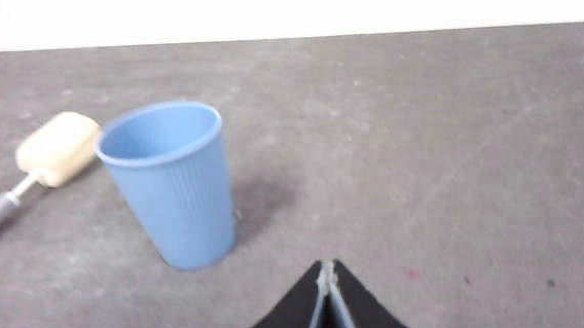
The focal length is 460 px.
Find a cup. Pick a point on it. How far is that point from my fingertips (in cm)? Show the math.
Where the fingertips would meet: at (327, 272), depth ≈ 13.4 cm
Cup: at (186, 220), depth ≈ 29.9 cm
Forward = object depth − fingertip depth = 29.9 − 13.4 = 16.5 cm
Right of the fingertips ≈ -9.1 cm
Down from the fingertips ≈ -0.1 cm
Distance = √(forward² + right² + down²) = √(16.5² + (-9.1)² + (-0.1)²) = 18.8 cm
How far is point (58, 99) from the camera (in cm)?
63.5
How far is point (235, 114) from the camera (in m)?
0.543
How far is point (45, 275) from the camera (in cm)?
35.8
